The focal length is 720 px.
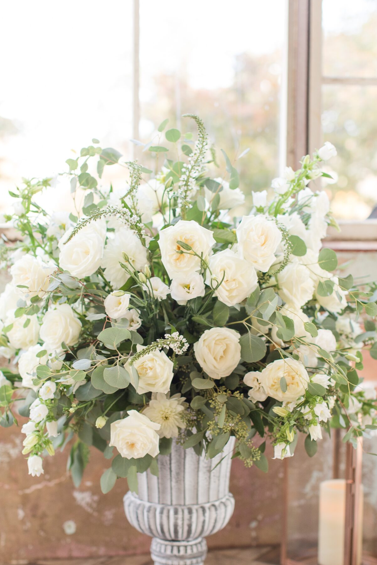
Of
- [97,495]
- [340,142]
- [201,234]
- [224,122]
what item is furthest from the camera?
[224,122]

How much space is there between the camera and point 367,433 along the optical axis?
1.49 m

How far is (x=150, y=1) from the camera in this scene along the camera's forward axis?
2.15 meters

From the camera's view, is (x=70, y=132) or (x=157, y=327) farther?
(x=70, y=132)

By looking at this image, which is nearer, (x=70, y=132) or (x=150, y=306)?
(x=150, y=306)

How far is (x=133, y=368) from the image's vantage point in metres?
1.17

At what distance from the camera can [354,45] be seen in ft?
7.65

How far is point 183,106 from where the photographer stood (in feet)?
9.32

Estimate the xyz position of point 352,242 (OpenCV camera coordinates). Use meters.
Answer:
(0.50, -0.12, 2.20)

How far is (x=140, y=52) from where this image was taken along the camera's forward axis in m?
2.10

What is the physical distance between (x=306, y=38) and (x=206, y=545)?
1.43m

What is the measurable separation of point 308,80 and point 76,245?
1.17 metres

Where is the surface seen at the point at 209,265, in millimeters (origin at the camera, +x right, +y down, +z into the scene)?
(34, -29, 1213)

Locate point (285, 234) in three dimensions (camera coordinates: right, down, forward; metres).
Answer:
(0.17, -0.08, 1.28)

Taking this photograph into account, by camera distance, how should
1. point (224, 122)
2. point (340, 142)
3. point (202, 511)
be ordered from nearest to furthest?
point (202, 511)
point (340, 142)
point (224, 122)

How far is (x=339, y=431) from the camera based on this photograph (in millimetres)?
1930

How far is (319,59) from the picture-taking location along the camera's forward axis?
212 centimetres

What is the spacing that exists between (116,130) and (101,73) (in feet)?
0.56

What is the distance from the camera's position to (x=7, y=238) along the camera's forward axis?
1978 millimetres

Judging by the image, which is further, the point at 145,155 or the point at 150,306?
the point at 145,155

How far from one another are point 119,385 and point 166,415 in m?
0.16

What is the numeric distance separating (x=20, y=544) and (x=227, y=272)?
1.21 metres

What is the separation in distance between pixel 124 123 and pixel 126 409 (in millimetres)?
1108
